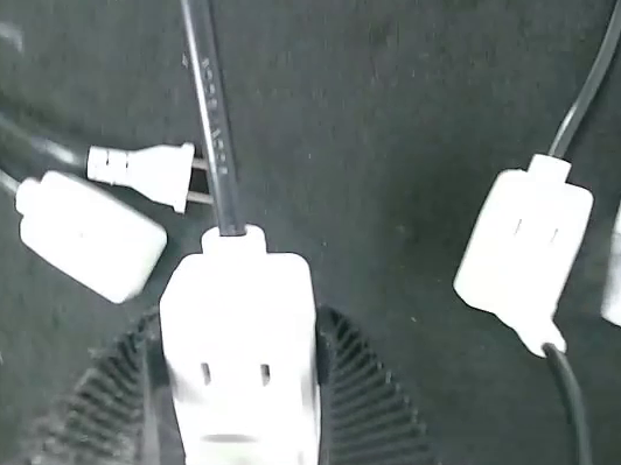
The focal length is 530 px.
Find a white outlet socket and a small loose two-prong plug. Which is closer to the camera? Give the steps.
White outlet socket: pixel (237, 373), depth ≈ 11.2 cm
Small loose two-prong plug: pixel (148, 173), depth ≈ 18.7 cm
Comparison: 11.2 < 18.7
Closer to the camera: white outlet socket
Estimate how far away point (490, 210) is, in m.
0.18
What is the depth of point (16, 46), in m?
0.20
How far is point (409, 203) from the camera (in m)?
0.19
